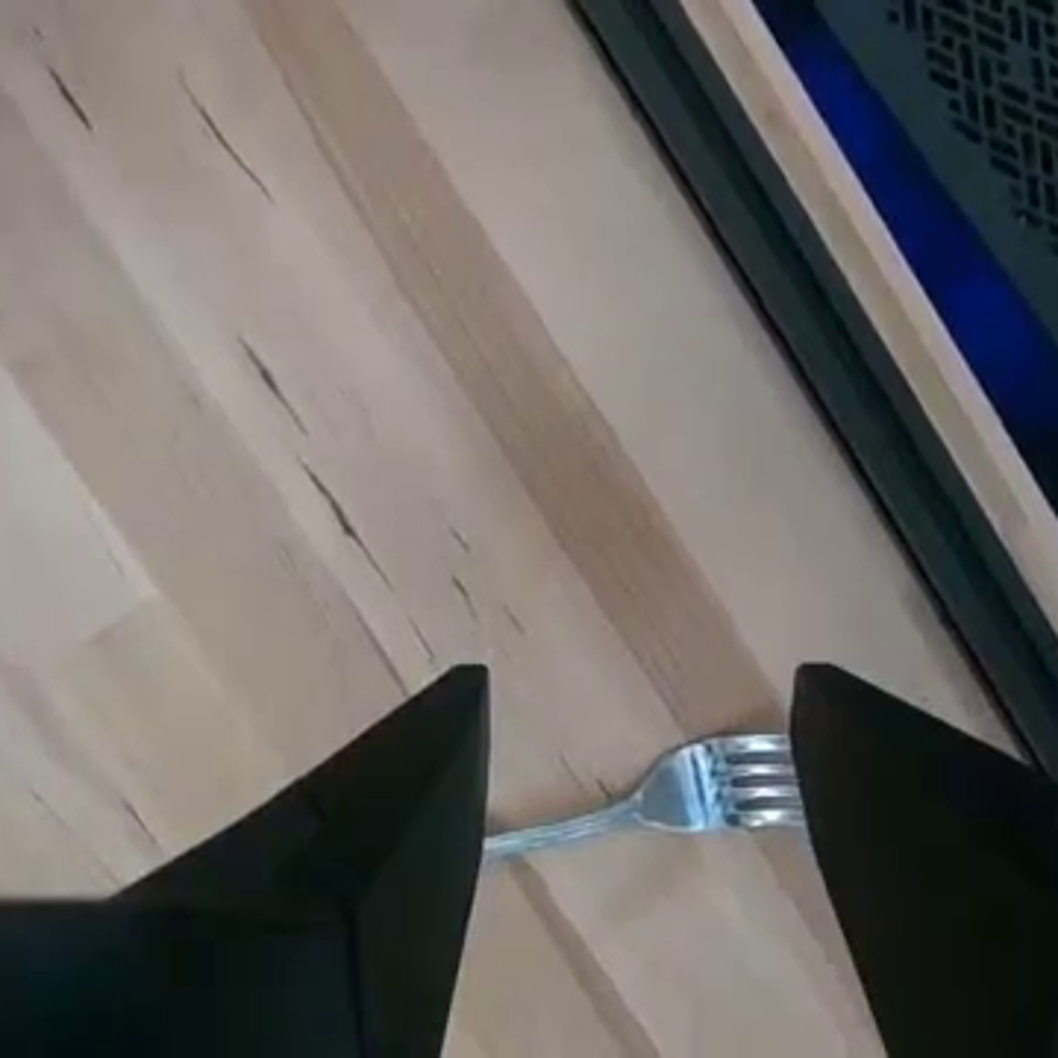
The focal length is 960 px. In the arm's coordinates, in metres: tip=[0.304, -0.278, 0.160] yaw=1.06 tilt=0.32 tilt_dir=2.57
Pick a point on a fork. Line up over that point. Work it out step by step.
Fork: at (724, 780)
Spot straight below the gripper: (575, 577)
Offset right in the image ≈ 0.043 m
Offset up in the image ≈ -0.060 m
Image right, in the arm's axes = (cos(yaw), sin(yaw)) = (cos(1.06), sin(1.06)) = (0.489, 0.872)
Image up, in the arm's axes = (-sin(yaw), cos(yaw)) = (-0.872, 0.489)
Move = offset right · image right + offset up · image up = 0.043 · (0.489, 0.872) + (-0.060) · (-0.872, 0.489) = (0.073, 0.008) m
New position = tip + move = (0.304, -0.278) + (0.073, 0.008) = (0.377, -0.270) m
Distance to move = √(0.073² + 0.008²) = 0.073 m
Lined up before moving (within 0.02 m)? 0.073 ≥ 0.02, so no
